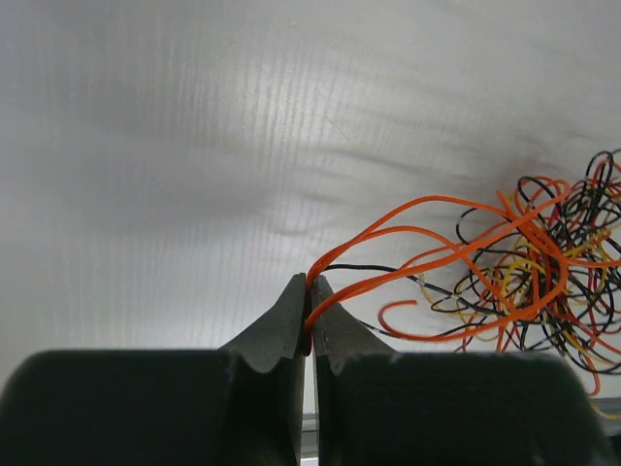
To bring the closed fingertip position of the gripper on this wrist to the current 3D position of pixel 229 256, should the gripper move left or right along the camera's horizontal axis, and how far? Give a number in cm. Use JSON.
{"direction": "left", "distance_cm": 3.9}

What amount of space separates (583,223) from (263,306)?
0.637ft

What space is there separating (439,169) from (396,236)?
41mm

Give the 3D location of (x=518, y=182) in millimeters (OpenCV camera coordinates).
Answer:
(115, -32, 210)

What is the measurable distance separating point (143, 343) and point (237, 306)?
0.050 meters

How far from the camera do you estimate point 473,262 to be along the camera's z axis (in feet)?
0.747

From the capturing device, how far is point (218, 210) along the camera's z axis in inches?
6.86

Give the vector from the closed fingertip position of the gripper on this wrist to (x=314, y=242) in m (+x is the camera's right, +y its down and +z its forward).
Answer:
(0.003, -0.016, 0.045)

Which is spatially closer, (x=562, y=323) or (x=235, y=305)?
(x=235, y=305)

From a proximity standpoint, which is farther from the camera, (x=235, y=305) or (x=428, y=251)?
(x=428, y=251)

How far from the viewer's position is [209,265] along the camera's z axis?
0.603 feet

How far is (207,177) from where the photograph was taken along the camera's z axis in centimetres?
16.7

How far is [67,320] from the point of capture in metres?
0.176

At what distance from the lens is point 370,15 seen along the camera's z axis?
0.159m

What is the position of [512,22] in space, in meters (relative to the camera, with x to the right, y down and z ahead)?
(0.094, -0.102, 0.178)

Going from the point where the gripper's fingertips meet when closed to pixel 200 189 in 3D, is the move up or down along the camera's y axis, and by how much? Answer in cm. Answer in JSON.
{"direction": "up", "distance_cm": 3.9}

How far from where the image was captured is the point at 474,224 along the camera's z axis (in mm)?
218

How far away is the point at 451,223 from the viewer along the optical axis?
21.4cm

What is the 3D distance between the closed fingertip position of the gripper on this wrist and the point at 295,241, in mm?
45

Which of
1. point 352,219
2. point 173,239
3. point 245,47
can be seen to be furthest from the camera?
point 352,219

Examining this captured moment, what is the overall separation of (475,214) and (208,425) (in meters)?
0.212

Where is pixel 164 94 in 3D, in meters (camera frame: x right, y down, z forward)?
(-0.059, -0.057, 0.150)

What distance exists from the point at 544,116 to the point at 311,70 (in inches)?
5.20

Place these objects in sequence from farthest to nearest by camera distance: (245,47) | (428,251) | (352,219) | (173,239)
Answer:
(428,251) > (352,219) > (173,239) > (245,47)

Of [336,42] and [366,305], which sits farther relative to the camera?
[366,305]

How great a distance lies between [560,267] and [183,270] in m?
0.208

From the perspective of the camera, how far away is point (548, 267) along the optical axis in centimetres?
21.8
